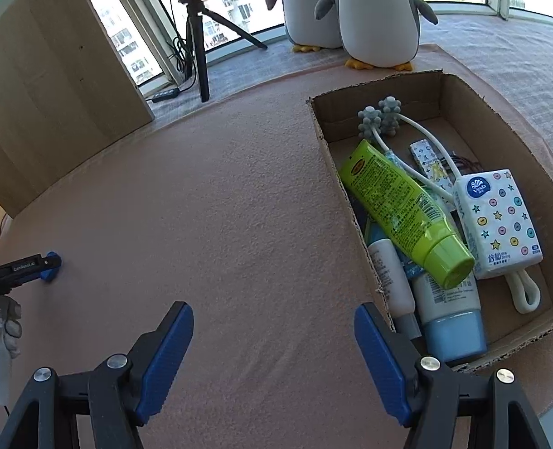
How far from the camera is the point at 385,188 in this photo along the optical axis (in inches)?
7.94

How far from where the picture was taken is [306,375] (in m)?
0.19

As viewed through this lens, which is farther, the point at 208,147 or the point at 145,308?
the point at 208,147

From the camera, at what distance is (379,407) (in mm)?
161

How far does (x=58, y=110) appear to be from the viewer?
1.296 feet

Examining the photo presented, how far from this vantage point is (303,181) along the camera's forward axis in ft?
0.93

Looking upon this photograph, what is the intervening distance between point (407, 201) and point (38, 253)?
584 mm

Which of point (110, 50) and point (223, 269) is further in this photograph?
point (110, 50)

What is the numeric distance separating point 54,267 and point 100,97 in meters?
0.31

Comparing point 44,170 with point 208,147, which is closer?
point 208,147

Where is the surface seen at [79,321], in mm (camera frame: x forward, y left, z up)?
(276, 251, -121)

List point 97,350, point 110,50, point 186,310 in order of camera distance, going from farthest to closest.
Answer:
point 110,50 > point 97,350 > point 186,310

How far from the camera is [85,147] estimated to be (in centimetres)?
46.7

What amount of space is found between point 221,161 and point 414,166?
0.22 metres

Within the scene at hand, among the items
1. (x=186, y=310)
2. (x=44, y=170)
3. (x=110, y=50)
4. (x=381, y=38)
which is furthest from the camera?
(x=44, y=170)

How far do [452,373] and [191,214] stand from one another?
0.29 m

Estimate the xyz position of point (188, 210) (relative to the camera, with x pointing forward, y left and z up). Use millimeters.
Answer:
(310, 101, 16)

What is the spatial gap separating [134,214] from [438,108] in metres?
0.40

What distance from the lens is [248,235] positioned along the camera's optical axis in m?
0.27

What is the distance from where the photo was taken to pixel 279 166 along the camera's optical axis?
11.99 inches

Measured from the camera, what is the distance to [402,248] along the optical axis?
17.4 centimetres

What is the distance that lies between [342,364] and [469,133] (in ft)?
0.85

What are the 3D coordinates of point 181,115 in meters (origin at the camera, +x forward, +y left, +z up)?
(0.440, 0.164, 0.190)
